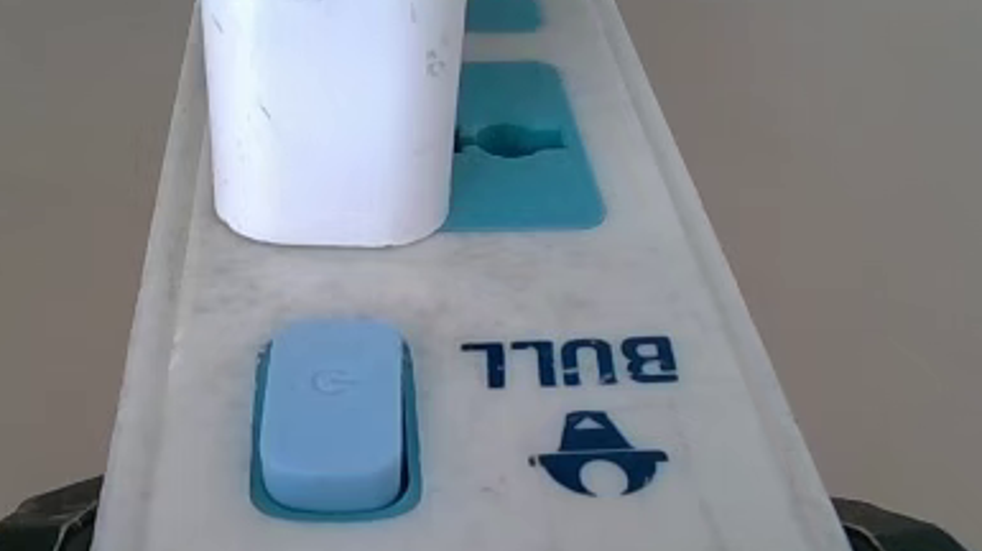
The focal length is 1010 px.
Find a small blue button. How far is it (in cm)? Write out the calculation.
Position in the image: (335, 399)
Opposite edges: (263, 415), (401, 415)
Apparent size = 401 - 263 = 138 px
Physical size ≈ 1.0 cm
Depth = focal length × physical size / apparent size = 1010 × 1.0 / 138 = 7.3 cm
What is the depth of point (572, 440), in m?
0.077
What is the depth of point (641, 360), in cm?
8.3
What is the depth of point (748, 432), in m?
0.077
